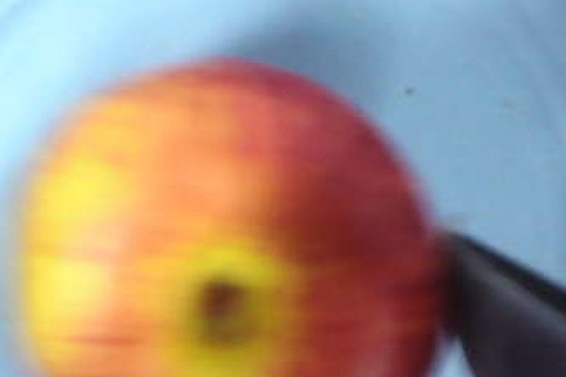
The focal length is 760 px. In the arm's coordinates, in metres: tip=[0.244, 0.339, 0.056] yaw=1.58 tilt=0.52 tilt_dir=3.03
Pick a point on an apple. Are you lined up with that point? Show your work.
Apple: at (235, 255)
Spot straight below the gripper: (189, 249)
Offset right in the image ≈ 0.004 m
Offset up in the image ≈ 0.000 m
Image right, in the arm's axes = (cos(yaw), sin(yaw)) = (cos(1.58), sin(1.58)) = (-0.009, 1.000)
Image up, in the arm's axes = (-sin(yaw), cos(yaw)) = (-1.000, -0.009)
Move = offset right × image right + offset up × image up = 0.004 × (-0.009, 1.000) + 0.000 × (-1.000, -0.009) = (0.000, 0.004) m
New position = tip + move = (0.244, 0.339) + (0.000, 0.004) = (0.244, 0.343) m
Distance to move = √(0.000² + 0.004²) = 0.004 m
Lined up (within 0.02 m)? 0.004 < 0.02, so yes
